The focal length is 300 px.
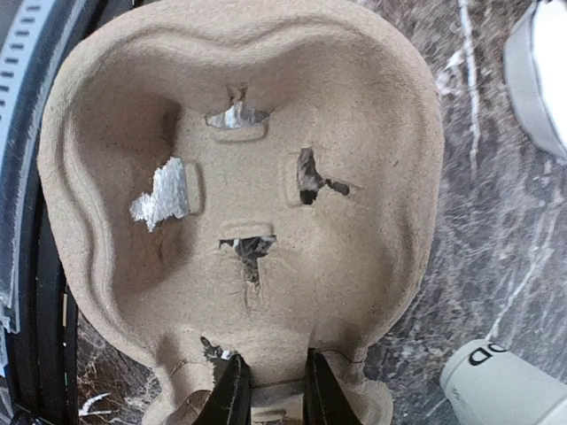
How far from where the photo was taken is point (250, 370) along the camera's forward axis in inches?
3.35

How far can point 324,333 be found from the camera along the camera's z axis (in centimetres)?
9.2

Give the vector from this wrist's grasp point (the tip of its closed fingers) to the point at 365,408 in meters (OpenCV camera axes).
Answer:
(0.033, 0.021, 0.000)

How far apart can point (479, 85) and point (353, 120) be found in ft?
0.552

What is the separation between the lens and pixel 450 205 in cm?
18.7

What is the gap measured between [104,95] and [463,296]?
0.251m

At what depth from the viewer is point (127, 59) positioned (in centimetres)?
6.0

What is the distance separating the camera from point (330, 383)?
7.2 centimetres

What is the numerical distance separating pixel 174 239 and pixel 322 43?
0.082 m

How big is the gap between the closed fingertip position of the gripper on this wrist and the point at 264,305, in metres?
0.022

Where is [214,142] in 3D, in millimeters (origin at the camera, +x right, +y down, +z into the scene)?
(-21, -25, 104)

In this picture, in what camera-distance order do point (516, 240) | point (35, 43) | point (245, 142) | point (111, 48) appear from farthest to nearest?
point (516, 240)
point (35, 43)
point (245, 142)
point (111, 48)

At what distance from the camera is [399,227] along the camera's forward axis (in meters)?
0.080

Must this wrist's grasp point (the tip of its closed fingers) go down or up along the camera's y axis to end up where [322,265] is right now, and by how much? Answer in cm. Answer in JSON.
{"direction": "up", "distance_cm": 3.3}

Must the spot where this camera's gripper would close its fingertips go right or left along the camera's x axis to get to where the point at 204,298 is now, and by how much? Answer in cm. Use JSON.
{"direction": "left", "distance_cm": 2.4}

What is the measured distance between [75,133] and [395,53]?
0.259 ft

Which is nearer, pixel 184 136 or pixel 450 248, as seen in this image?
pixel 184 136

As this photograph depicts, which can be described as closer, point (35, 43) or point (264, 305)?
point (264, 305)

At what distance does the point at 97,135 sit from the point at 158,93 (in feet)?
0.071

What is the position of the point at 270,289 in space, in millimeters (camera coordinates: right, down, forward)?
(-2, 26, 102)

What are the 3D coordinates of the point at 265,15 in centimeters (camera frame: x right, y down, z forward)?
(-0.2, -4.3, 5.6)

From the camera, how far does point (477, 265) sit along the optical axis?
19.6cm

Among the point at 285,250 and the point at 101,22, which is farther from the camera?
the point at 101,22

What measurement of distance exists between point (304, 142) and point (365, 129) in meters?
0.027

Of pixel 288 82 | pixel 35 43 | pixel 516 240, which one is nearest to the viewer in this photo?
pixel 288 82

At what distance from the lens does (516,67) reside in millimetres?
155

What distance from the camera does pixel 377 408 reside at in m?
0.096
